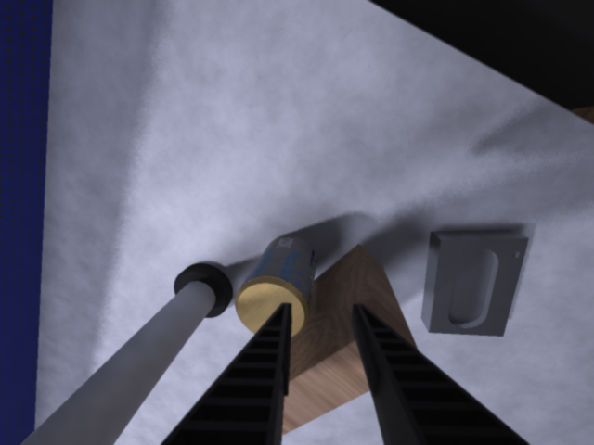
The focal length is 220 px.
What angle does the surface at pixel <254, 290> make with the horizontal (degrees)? 1
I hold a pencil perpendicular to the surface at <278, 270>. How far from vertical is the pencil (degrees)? 90
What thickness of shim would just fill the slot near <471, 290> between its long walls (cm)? 4.3
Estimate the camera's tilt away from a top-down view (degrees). 21
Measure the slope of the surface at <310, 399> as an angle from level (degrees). 0
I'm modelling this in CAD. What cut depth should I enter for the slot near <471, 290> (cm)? 0.8
